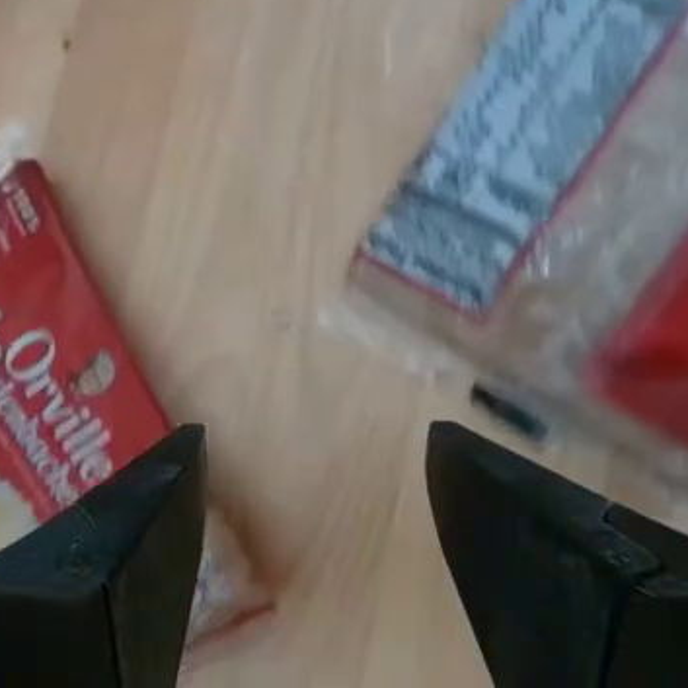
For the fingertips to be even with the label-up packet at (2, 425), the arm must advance 7.2 cm.
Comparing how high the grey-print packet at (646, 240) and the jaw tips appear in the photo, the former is higher.
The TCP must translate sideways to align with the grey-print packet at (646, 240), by 7.7 cm to the right.
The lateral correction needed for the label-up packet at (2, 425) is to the left.
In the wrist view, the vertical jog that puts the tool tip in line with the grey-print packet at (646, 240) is 2.9 cm up.
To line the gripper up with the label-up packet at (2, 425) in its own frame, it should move 8.8 cm to the left and 3.2 cm down.
